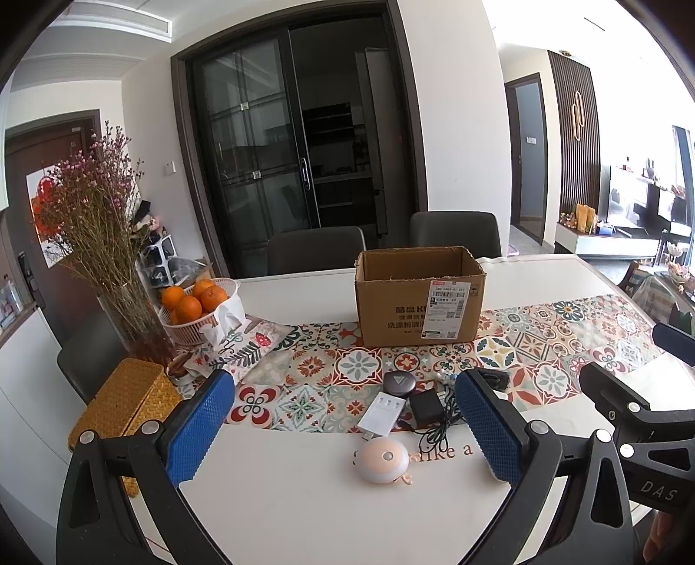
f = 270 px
Compared with the spot at column 417, row 449, is the tissue pouch at column 244, row 343 farther from the camera? (yes/no) -> yes
The open cardboard box at column 419, row 300 is how far from the camera? Roughly is fine. Write numbers in words. -> four hundred sixty-four millimetres
camera to the white flat charger at column 382, row 413 distance pls
Roughly is fine. Write numbers in words. -> three hundred eighty-two millimetres
From where the camera sits, does the peach round gadget at column 382, row 458 lie nearer than the spot at column 525, row 211? (yes/no) -> yes
Find the depth of the spot at column 317, row 73. Roughly is fine. Write numbers in words. -> two thousand six hundred five millimetres
